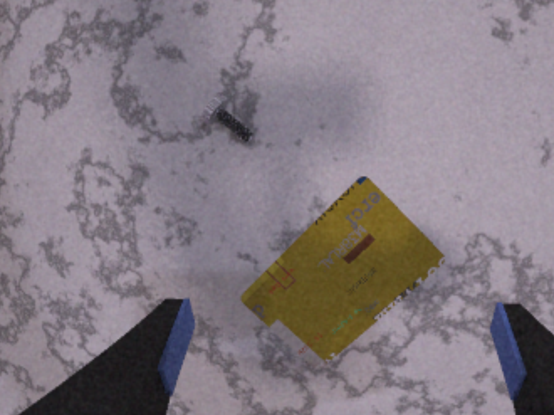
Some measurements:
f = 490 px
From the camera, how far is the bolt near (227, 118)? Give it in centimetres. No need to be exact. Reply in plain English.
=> The bolt near (227, 118) sits 21 centimetres from the camera.
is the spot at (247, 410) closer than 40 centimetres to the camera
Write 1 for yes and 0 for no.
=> 1
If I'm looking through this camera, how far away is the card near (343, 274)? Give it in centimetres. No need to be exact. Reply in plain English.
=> The z-distance from the camera to the card near (343, 274) is 22 centimetres.
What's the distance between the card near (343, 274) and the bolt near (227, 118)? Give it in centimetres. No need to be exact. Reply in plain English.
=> The actual distance between the card near (343, 274) and the bolt near (227, 118) is close to 9 centimetres.
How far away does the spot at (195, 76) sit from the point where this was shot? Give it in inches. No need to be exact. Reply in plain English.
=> Looking through the camera, the spot at (195, 76) is about 9 inches away.
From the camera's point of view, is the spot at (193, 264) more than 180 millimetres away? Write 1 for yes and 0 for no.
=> 1
